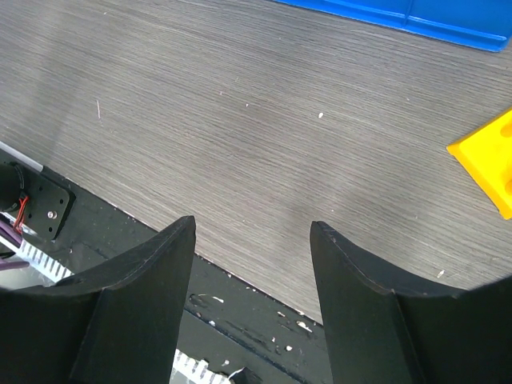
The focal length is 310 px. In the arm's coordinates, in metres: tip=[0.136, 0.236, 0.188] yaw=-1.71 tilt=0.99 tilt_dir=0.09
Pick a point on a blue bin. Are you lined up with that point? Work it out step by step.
Blue bin: at (478, 24)
Where the gripper would land if it went straight down: (309, 222)
Error right in the picture ≈ 0.145 m
Error up in the picture ≈ 0.165 m
Picture right, in the arm's axes = (cos(yaw), sin(yaw)) = (cos(-1.71), sin(-1.71)) = (-0.139, -0.990)
Picture up, in the arm's axes = (-sin(yaw), cos(yaw)) = (0.990, -0.139)
Move = error right × picture right + error up × picture up = 0.145 × (-0.139, -0.990) + 0.165 × (0.990, -0.139) = (0.143, -0.166) m
Target = tip + move = (0.136, 0.236) + (0.143, -0.166) = (0.279, 0.070) m
Distance to move = √(0.143² + (-0.166)²) = 0.219 m
Lined up (within 0.02 m)? 0.219 ≥ 0.02, so no
